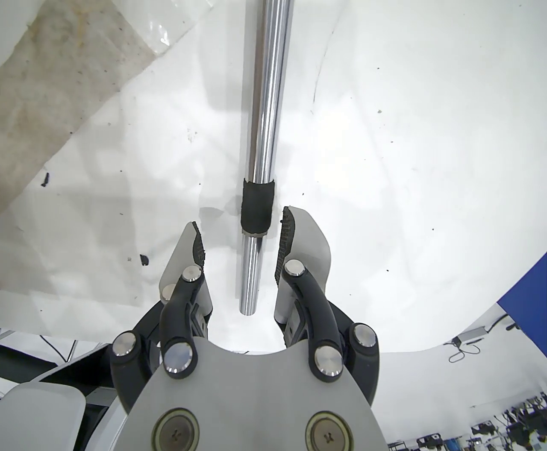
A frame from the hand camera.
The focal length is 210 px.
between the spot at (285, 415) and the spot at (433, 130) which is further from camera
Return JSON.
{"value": "spot at (433, 130)"}
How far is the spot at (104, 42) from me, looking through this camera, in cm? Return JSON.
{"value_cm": 8.5}
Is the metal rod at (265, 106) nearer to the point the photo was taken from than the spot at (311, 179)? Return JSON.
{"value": true}
